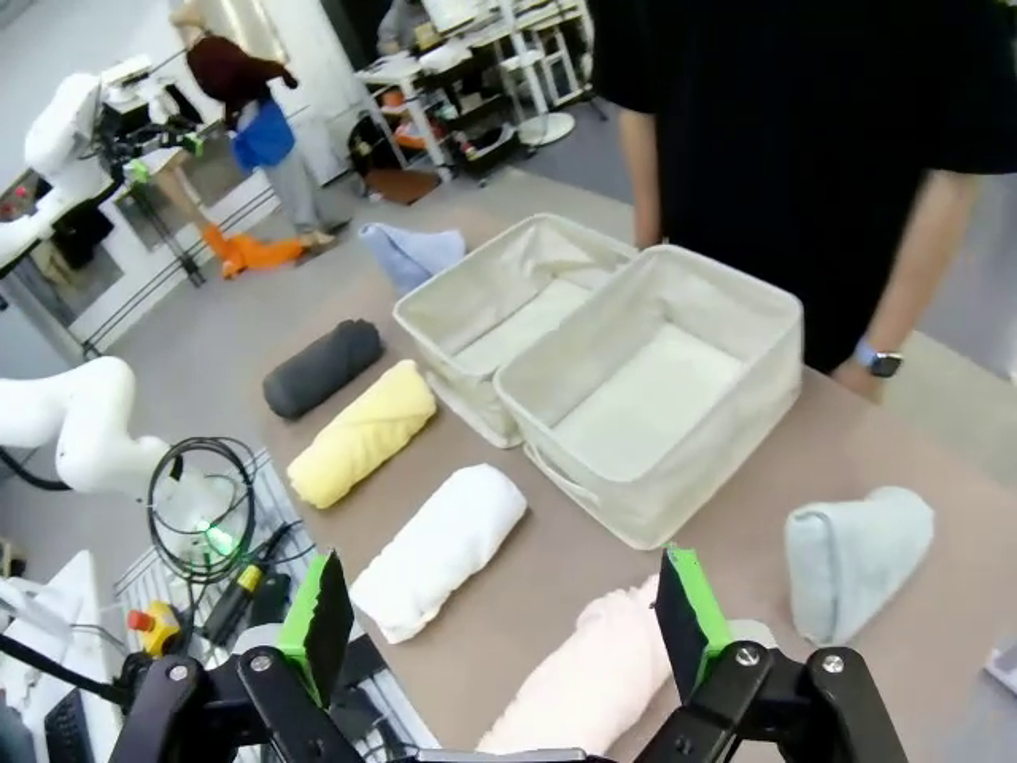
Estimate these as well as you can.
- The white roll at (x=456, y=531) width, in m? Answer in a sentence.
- The white roll at (x=456, y=531) measures 0.087 metres across.
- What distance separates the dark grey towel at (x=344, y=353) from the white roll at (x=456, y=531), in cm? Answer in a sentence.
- In the real scene, the dark grey towel at (x=344, y=353) and the white roll at (x=456, y=531) are separated by 41.4 centimetres, point to point.
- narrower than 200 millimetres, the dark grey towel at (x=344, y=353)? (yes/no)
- yes
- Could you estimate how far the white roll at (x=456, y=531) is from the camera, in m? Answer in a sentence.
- The white roll at (x=456, y=531) lies at roughly 0.588 metres from the camera.
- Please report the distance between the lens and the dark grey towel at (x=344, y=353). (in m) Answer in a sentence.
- From where the picture was taken, the dark grey towel at (x=344, y=353) is about 0.882 metres away.
